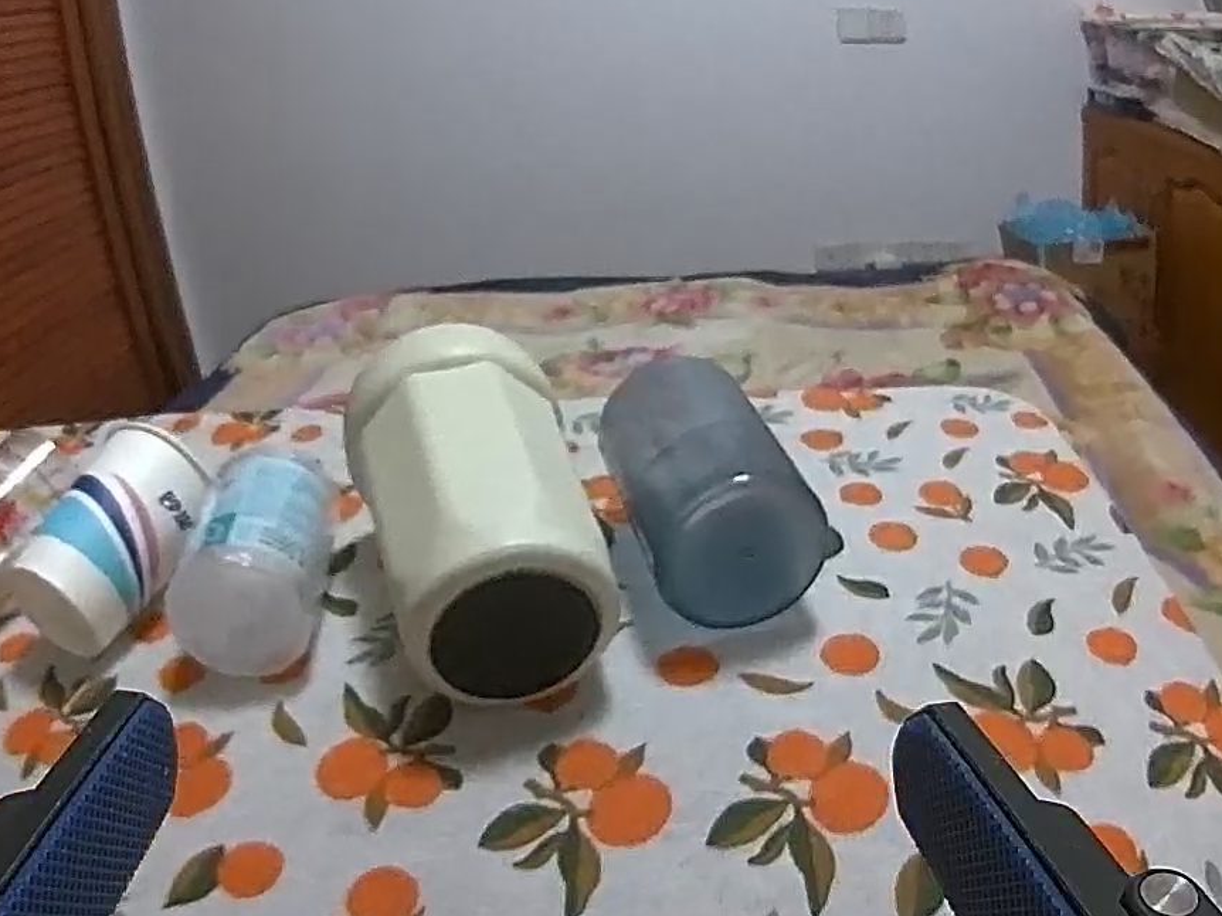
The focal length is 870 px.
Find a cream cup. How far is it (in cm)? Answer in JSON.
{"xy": [482, 526], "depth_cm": 25.4}
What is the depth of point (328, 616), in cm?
33.5
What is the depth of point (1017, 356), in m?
1.057
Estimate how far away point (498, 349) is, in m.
0.337
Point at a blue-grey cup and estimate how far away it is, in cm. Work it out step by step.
Position in the image: (716, 498)
Opposite edges: (637, 540), (778, 443)
Size in pixels = √((778 - 637)² + (540 - 443)²) = 171 px
Actual size ≈ 5.9 cm
Distance from the camera = focal length · actual size / size in pixels = 870 · 5.9 / 171 = 30.0 cm
